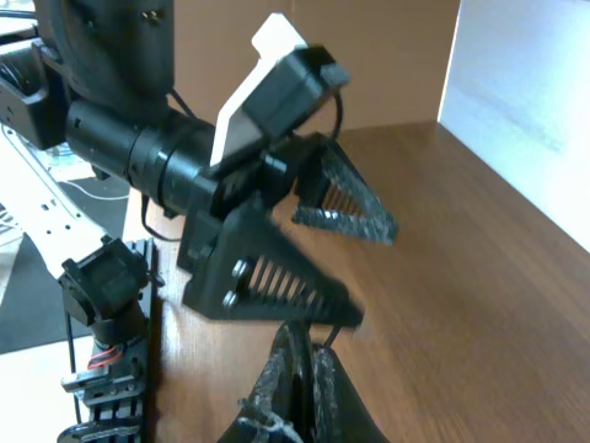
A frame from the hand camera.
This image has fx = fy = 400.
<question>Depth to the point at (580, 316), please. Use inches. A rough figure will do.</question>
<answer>23 inches</answer>
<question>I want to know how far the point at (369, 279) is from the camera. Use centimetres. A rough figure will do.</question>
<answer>65 centimetres</answer>
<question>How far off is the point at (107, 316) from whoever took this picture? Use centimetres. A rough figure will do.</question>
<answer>46 centimetres</answer>
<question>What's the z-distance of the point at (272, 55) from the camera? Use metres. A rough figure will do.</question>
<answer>0.19 metres</answer>
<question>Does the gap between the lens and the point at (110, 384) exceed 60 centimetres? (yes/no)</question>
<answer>no</answer>
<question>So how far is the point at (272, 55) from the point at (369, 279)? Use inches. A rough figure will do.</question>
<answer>20 inches</answer>
